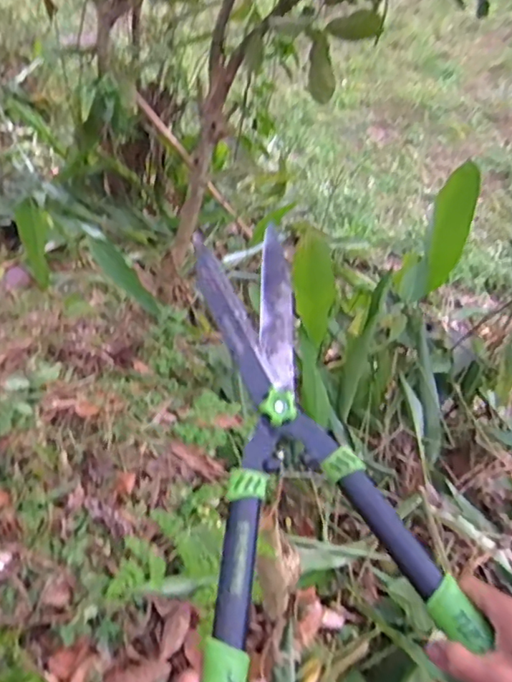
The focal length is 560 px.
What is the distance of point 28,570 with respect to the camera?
130.1 cm

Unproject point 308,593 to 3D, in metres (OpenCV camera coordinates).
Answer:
(0.123, 0.605, 1.374)

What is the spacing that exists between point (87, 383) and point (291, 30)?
1264 millimetres

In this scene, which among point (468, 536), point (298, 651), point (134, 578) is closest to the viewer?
point (298, 651)

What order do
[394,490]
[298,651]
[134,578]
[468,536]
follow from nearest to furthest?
[298,651], [134,578], [468,536], [394,490]

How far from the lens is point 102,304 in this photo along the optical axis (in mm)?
2325

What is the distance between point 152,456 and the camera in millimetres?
1573

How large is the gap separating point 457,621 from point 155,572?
1.048m

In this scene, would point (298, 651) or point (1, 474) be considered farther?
point (1, 474)

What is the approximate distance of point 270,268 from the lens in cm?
61.0

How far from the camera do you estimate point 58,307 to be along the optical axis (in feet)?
6.566

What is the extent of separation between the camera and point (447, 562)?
1.453 metres

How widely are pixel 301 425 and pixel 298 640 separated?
0.876 m

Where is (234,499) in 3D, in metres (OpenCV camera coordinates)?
(-0.021, 0.148, 0.528)

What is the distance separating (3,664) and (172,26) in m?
2.557

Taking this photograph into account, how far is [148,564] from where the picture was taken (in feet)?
4.577

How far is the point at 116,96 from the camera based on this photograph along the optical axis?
239.8 centimetres

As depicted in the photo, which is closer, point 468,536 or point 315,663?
point 315,663

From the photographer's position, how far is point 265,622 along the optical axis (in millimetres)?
1242

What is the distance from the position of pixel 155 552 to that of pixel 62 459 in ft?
1.109

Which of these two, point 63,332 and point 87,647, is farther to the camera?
point 63,332

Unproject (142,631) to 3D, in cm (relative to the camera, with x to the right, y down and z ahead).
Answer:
(-27.2, 68.9, 134.2)

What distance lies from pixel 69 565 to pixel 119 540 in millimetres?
126
